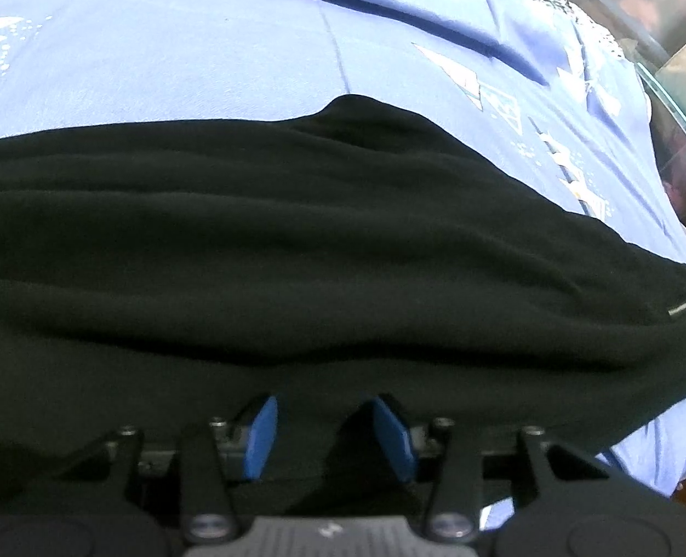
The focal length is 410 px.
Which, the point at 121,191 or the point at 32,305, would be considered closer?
the point at 32,305

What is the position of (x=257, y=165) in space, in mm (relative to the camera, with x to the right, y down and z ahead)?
(-40, -55, 189)

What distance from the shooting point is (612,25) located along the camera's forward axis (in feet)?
2.398

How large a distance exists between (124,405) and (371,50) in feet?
1.188

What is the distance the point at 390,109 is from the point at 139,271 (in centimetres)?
17.0

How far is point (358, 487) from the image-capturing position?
136mm

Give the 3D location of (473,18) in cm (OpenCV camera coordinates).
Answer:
(17.4, -35.0, 45.0)

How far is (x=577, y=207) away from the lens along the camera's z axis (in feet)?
1.148

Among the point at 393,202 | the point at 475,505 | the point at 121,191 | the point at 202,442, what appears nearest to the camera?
the point at 475,505

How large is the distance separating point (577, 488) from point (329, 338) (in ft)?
0.342

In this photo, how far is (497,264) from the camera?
0.678ft

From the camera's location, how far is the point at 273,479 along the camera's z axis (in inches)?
5.10

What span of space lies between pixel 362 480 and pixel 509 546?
95 millimetres

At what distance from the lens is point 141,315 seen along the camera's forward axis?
0.129 meters

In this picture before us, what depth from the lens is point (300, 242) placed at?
16.9cm

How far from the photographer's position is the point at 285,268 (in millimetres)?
164

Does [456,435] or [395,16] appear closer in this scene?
[456,435]

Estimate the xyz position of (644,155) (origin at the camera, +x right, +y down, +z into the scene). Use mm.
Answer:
(559, -243, 590)

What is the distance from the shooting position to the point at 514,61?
0.494 meters

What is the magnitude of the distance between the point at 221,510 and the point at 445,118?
13.38 inches

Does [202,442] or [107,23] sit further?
[107,23]

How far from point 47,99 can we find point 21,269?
0.127 m

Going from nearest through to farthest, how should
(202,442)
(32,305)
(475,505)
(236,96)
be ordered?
1. (475,505)
2. (202,442)
3. (32,305)
4. (236,96)
